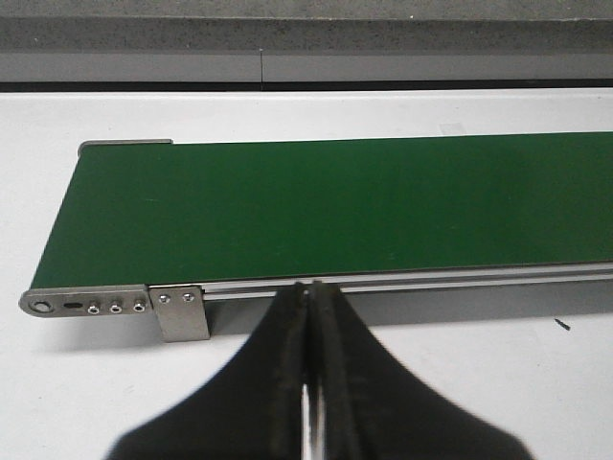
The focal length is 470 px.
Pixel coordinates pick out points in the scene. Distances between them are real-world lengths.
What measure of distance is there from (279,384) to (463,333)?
13.19 inches

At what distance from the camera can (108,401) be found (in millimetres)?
325

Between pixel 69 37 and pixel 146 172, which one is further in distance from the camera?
pixel 69 37

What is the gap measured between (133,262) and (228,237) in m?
0.066

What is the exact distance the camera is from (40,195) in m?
0.458

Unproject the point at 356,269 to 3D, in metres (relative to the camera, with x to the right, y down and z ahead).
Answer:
(0.034, 0.042, 0.324)

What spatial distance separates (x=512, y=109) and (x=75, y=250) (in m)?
0.517

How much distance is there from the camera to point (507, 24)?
54.8cm

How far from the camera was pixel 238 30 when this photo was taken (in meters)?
0.537

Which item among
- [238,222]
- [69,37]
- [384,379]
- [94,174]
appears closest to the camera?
[384,379]

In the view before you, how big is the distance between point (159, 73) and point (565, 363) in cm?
51.9

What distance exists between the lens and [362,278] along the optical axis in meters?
0.324

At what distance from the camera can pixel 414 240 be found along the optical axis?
1.135ft

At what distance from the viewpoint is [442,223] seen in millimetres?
359

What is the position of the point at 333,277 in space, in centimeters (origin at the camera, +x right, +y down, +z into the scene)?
(1.8, 4.7, 32.3)

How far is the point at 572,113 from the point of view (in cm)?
59.0

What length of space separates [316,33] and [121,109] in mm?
247

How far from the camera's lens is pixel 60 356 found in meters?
0.346

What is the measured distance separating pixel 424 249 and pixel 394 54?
326 millimetres

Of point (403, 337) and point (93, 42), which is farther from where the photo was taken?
point (93, 42)

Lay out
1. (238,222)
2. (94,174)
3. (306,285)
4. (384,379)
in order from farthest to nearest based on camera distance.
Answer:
(94,174) → (238,222) → (306,285) → (384,379)

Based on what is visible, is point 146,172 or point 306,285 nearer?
point 306,285

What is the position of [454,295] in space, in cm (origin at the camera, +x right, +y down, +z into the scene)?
(12.4, 7.3, 39.7)
